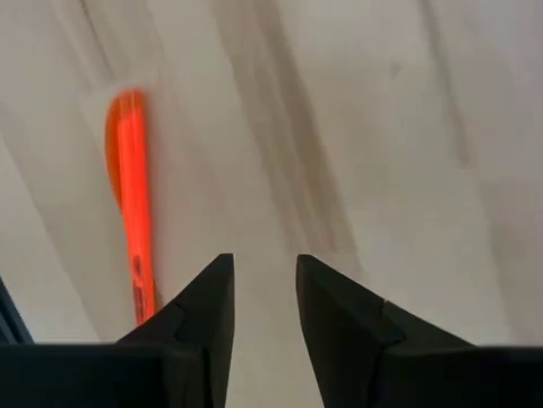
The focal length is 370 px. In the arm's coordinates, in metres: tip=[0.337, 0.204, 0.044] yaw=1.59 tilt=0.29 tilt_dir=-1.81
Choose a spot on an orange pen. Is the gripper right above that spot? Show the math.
Orange pen: at (127, 158)
Spot straight below the gripper: (285, 217)
Gap right in the image ≈ -0.067 m
Gap up in the image ≈ 0.024 m
Image right, in the arm's axes = (cos(yaw), sin(yaw)) = (cos(1.59), sin(1.59)) = (-0.019, 1.000)
Image up, in the arm's axes = (-sin(yaw), cos(yaw)) = (-1.000, -0.019)
Move = gap right * image right + gap up * image up = -0.067 * (-0.019, 1.000) + 0.024 * (-1.000, -0.019) = (-0.023, -0.067) m
New position = tip + move = (0.337, 0.204) + (-0.023, -0.067) = (0.314, 0.137) m
Distance to move = sqrt((-0.023)^2 + (-0.067)^2) = 0.071 m
Lined up (within 0.02 m)? 0.071 >= 0.02, so no
